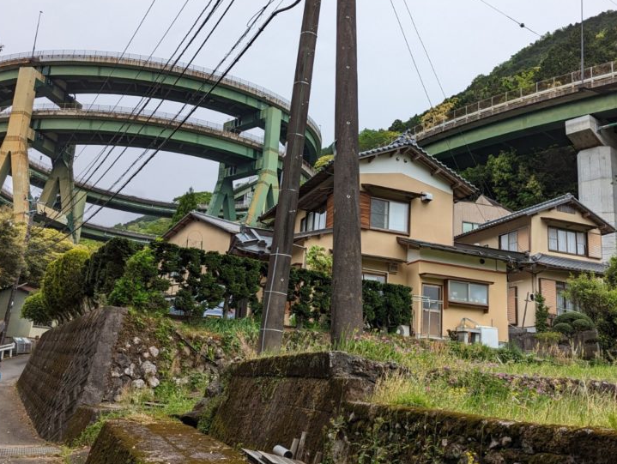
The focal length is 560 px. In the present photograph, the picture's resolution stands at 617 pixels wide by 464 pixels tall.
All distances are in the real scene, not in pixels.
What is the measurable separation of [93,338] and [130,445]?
769cm

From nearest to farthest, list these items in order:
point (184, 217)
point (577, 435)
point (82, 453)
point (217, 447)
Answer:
point (577, 435), point (217, 447), point (82, 453), point (184, 217)

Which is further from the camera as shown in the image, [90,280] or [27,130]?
[27,130]

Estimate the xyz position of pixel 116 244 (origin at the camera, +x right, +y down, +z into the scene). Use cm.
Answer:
(-484, 30, 1452)

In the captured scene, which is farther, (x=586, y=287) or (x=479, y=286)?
(x=479, y=286)

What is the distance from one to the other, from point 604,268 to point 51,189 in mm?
57493

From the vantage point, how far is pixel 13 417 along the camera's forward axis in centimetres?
1564

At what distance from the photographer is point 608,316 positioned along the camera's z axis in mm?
18010

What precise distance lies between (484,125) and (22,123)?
45.6m

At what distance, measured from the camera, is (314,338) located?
1426 cm

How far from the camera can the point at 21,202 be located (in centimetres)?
5612

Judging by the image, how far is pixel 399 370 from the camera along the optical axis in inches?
198

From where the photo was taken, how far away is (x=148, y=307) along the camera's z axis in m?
13.3

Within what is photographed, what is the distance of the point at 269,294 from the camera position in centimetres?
1006

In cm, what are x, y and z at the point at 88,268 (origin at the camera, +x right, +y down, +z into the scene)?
(-645, 108, 1700)

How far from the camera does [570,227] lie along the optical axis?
1265 inches

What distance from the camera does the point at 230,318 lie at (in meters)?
14.9

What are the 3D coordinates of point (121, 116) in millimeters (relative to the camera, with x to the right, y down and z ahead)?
(-19386, -12090, 59524)

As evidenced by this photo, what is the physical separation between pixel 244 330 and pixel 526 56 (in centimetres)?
6853

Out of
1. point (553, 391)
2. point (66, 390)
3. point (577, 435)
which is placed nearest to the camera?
point (577, 435)

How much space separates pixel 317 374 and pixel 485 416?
221 cm

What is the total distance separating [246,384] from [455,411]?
4.03 m

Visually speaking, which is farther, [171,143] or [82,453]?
[171,143]
